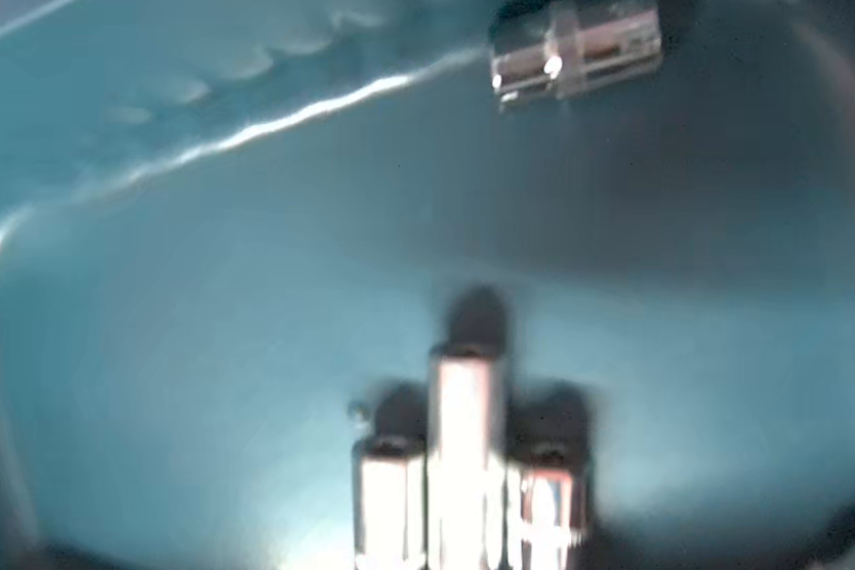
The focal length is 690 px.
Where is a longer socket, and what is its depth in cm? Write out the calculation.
Location: (464, 373)
Endpoints: (426, 470), (505, 470)
Apparent size = 505 - 426 = 79 px
Physical size ≈ 1.6 cm
Distance from the camera = focal length * physical size / apparent size = 690 * 1.6 / 79 = 14.0 cm
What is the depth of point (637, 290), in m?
0.141
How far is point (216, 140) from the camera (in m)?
0.161
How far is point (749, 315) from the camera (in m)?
0.135
